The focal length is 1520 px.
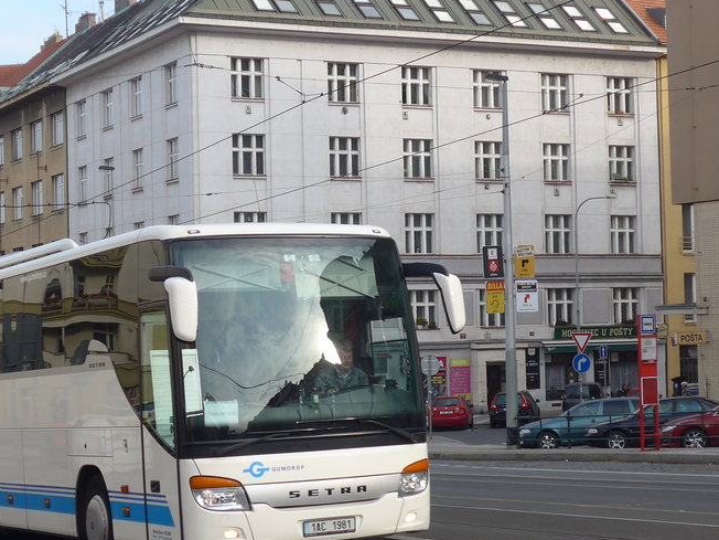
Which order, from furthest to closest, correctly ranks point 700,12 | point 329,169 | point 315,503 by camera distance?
point 329,169 → point 700,12 → point 315,503

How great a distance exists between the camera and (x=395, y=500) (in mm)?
12574

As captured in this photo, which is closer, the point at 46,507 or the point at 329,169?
the point at 46,507

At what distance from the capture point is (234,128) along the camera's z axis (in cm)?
5938

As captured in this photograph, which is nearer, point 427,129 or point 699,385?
point 699,385

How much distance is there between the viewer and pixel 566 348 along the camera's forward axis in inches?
2586

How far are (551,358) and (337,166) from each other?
511 inches

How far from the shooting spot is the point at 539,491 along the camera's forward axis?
2240cm

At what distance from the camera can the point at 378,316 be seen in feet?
41.9

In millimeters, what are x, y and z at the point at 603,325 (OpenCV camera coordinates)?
(10576, 2388, 66095)

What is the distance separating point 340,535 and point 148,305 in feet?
7.97

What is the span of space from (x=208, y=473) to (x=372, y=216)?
5005 centimetres

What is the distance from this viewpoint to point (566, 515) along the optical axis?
695 inches

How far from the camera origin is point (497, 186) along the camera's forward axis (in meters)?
64.7

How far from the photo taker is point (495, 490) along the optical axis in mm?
23060

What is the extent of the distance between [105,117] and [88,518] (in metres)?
53.9

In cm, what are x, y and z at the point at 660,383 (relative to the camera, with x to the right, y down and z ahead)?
(1336, 505, 6788)

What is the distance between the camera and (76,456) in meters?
13.9

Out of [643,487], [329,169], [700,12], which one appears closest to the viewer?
[643,487]

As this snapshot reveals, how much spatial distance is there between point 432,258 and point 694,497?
40453 millimetres

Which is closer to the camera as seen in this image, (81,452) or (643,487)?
(81,452)

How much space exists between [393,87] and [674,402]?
91.6 feet

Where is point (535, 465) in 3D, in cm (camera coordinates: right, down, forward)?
(377, 418, 3268)
